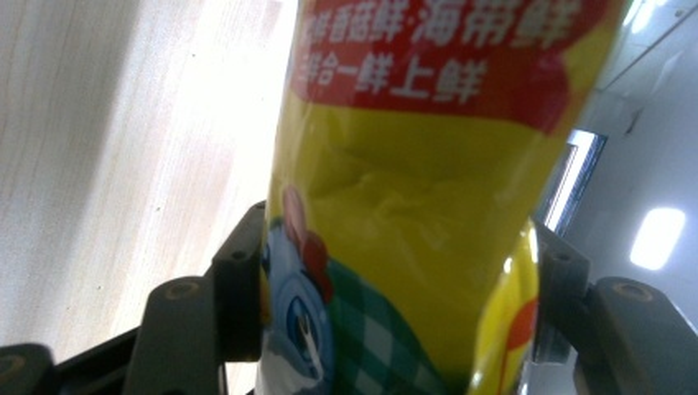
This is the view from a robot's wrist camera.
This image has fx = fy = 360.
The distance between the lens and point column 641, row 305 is 63 mm.
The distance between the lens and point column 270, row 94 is 247 mm.
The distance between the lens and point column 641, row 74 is 3033 mm.
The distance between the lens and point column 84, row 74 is 136 mm.
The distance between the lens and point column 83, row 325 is 176 mm.
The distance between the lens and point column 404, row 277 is 54 mm.
